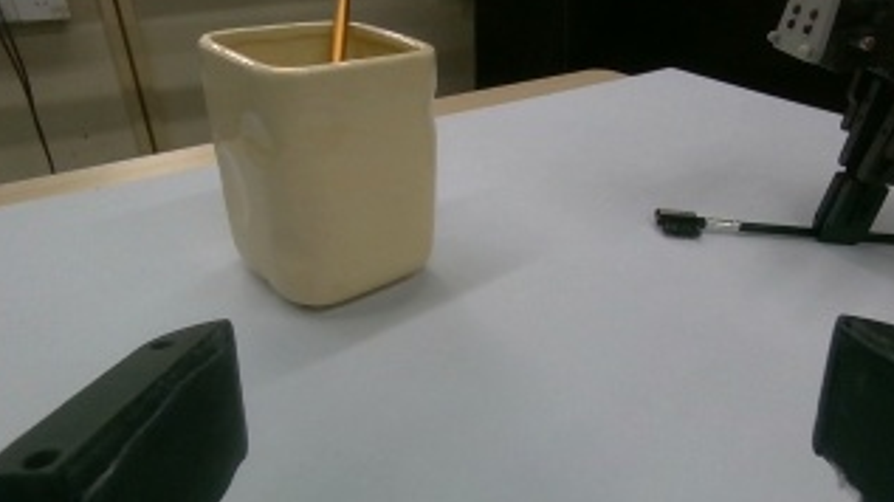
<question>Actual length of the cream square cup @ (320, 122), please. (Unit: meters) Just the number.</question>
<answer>0.137</answer>
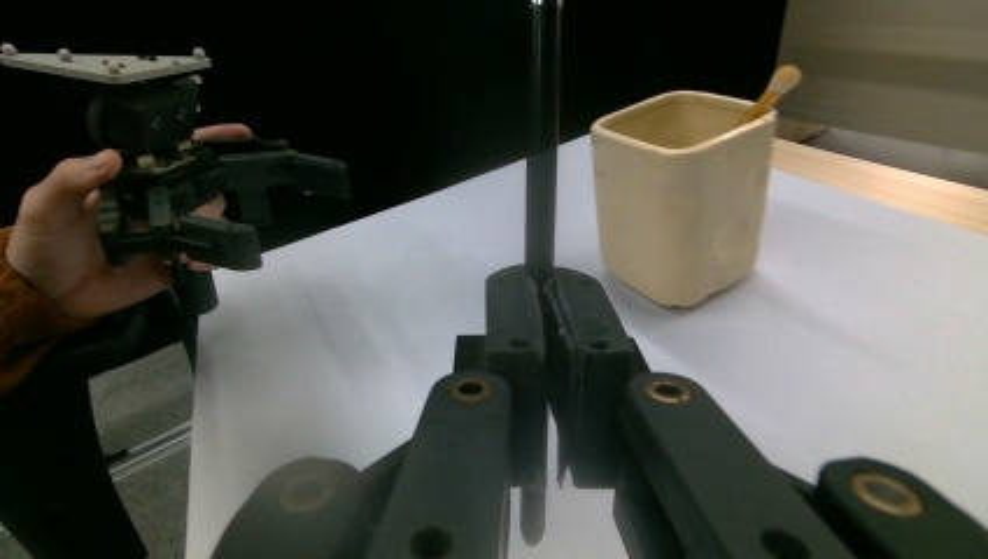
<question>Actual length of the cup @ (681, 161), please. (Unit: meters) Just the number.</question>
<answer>0.139</answer>
